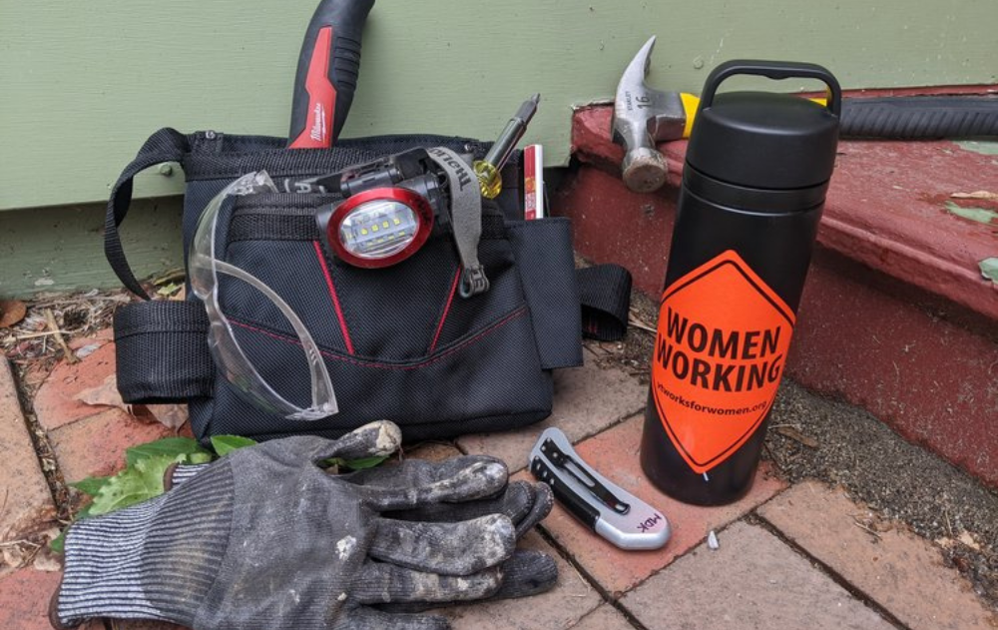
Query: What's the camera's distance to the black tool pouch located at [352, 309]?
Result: 679 millimetres
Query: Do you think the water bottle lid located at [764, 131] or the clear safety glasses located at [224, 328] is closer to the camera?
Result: the water bottle lid
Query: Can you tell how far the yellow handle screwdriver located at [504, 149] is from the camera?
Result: 739 millimetres
